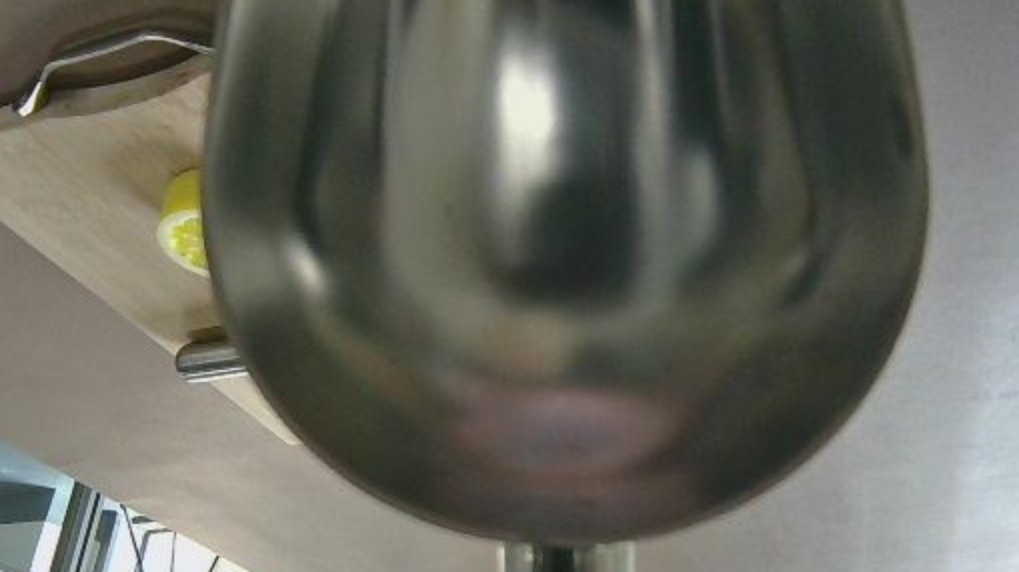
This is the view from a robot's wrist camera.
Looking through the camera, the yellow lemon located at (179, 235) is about 16.7 inches away.
